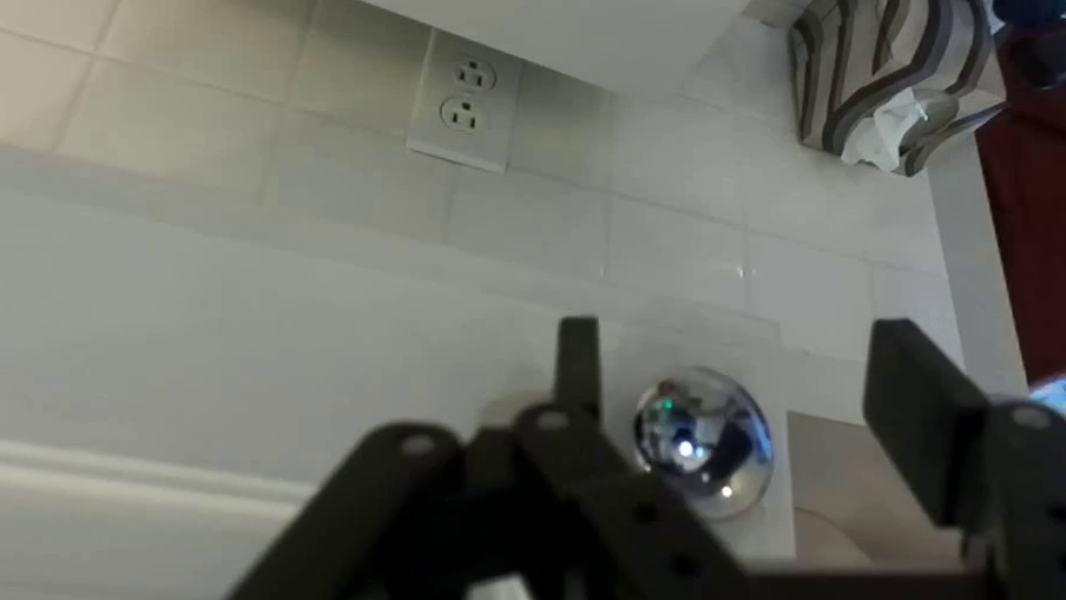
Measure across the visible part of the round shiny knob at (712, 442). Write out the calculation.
True span: about 3.1 cm
Endpoints: (649, 390), (766, 487)
Span in the image = sqrt((766 - 649)^2 + (487 - 390)^2) = 152 px
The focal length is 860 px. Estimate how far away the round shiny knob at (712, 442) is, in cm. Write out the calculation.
Distance from the camera = focal length * true span / span in the image = 860 * 3.1 / 152 = 17.5 cm
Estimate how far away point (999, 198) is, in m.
1.51
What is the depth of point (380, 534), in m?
0.10
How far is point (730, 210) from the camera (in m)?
0.67
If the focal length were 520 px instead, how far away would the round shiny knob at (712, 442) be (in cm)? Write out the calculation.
Distance from the camera = focal length * true span / span in the image = 520 * 3.1 / 152 = 10.6 cm
